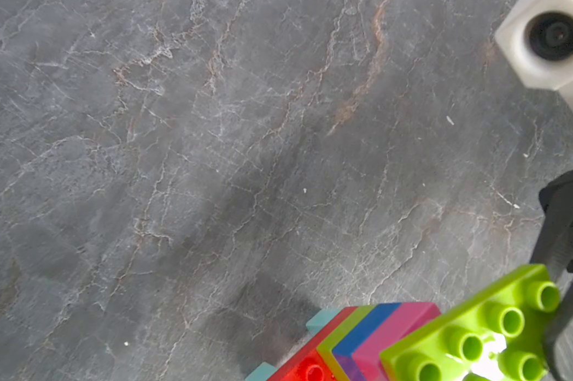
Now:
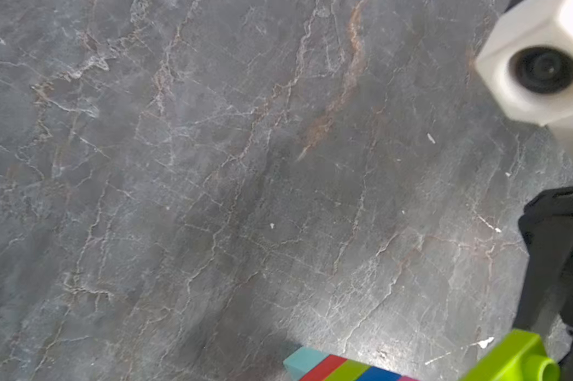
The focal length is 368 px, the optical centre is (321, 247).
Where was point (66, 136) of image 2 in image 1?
[139, 109]
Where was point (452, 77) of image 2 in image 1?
[469, 67]
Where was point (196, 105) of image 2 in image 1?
[242, 87]
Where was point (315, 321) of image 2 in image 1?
[342, 275]
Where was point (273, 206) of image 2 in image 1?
[306, 174]
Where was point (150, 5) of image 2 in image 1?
[206, 6]
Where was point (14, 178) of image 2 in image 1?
[99, 141]
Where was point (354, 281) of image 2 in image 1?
[377, 244]
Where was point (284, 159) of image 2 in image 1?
[315, 134]
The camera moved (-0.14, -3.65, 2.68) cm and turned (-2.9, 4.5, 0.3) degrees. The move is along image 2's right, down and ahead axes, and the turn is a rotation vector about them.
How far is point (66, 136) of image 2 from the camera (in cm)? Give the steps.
Same point in image 1: (139, 109)
Lens distortion: small, but non-square pixels can throw off triangulation
Estimated depth ≈ 18.1 cm
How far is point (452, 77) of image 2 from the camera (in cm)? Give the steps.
Same point in image 1: (469, 67)
Lens distortion: small, but non-square pixels can throw off triangulation
Estimated depth ≈ 29.6 cm
